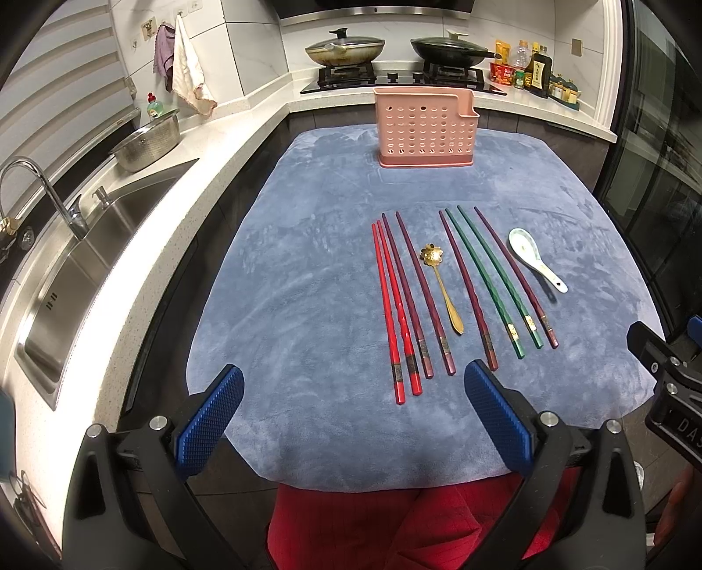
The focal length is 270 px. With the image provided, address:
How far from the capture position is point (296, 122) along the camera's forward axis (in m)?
0.784

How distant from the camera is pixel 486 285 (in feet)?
0.962

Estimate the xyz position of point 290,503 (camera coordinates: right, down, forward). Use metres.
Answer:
(-0.064, 0.226, 0.205)

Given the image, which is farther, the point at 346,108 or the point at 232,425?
the point at 346,108

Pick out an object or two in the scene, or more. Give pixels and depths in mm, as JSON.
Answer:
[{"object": "white ceramic spoon", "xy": [535, 260], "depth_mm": 294}, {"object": "gold spoon", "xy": [441, 283], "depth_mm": 303}, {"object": "blue-grey cloth", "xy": [306, 272], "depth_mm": 334}, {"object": "upright pink perforated holder", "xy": [425, 127], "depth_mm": 396}]

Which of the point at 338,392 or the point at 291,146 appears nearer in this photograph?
the point at 338,392

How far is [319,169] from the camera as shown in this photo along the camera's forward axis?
49.1 centimetres

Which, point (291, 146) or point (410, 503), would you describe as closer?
point (410, 503)

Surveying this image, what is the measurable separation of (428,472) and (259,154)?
2.283 ft

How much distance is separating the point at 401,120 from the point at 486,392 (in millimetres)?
439

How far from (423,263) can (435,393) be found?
16.0cm

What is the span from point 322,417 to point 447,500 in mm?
148

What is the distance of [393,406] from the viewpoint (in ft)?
0.749

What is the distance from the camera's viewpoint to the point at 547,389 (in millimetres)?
207

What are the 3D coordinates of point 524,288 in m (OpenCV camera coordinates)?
(0.210, 0.004, 0.281)

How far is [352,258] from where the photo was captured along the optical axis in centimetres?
33.9

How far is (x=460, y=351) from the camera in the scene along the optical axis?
25.1cm

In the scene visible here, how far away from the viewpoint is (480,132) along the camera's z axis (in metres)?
0.559
